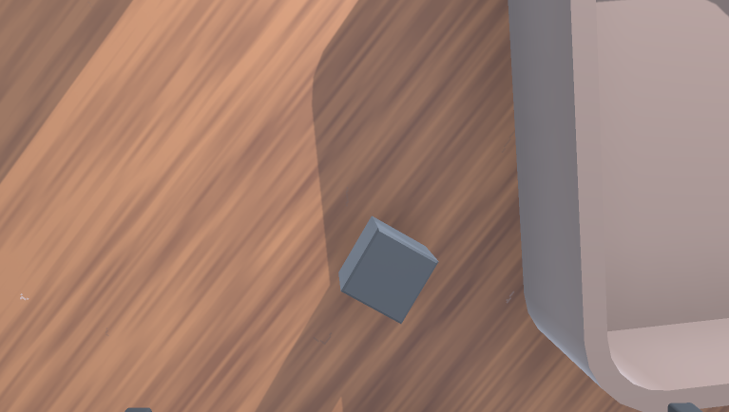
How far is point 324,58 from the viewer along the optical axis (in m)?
0.23

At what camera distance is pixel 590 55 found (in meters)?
0.18

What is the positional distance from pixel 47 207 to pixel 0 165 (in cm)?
2.3

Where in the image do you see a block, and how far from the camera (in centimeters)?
(386, 270), 21.2 centimeters

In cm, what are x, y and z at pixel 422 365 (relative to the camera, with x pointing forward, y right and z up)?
(24.8, 2.4, -6.6)

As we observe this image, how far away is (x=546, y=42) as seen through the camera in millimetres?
198

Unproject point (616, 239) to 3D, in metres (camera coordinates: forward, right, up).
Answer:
(0.244, 0.102, -0.014)

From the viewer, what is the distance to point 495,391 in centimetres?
25.2

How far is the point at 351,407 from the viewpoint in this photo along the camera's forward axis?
24.9 cm

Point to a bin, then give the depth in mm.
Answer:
(652, 181), 242 mm

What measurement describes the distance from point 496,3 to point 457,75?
0.101ft

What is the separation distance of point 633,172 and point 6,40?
9.65 inches

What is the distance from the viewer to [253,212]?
235 mm

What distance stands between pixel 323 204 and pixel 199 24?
0.271ft

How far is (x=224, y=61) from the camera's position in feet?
0.74

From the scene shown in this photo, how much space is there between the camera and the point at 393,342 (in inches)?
9.69
